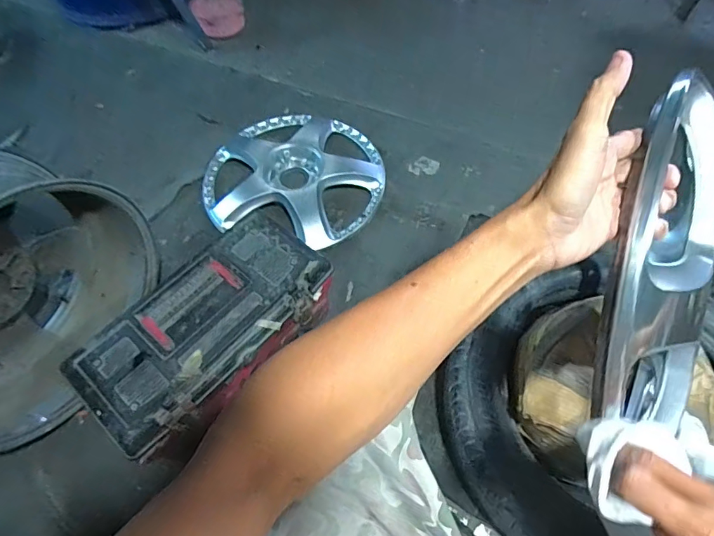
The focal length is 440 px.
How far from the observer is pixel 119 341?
69.4 cm

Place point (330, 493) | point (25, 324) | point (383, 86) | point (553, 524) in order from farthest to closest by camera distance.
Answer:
point (383, 86)
point (25, 324)
point (553, 524)
point (330, 493)

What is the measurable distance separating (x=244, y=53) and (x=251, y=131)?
0.393 meters

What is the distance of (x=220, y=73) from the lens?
1.315m

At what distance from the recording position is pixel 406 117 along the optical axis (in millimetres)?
1256

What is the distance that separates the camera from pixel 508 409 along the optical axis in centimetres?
68.8

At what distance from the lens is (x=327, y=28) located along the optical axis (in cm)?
154.5

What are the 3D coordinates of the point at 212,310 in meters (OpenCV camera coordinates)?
(-0.229, 0.068, 0.707)

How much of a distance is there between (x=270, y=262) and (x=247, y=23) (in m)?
1.102

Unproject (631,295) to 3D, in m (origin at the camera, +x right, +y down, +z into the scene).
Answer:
(0.197, 0.020, 0.319)

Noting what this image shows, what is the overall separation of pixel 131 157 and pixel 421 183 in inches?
29.51

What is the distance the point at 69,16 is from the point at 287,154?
3.234ft

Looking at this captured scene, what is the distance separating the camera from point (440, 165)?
1.151 meters

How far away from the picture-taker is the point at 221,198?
3.483 feet

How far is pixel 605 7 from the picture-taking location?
5.073 ft

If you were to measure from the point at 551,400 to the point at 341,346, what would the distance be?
1.512ft

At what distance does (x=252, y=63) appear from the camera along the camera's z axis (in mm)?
1394

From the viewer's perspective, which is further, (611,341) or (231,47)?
(231,47)

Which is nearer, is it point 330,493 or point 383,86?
point 330,493

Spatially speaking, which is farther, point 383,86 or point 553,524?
point 383,86

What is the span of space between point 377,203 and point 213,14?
0.898 m

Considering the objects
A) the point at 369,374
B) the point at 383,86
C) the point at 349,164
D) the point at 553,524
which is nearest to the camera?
the point at 369,374

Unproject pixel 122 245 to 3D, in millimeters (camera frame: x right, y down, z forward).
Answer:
(-449, -43, 852)
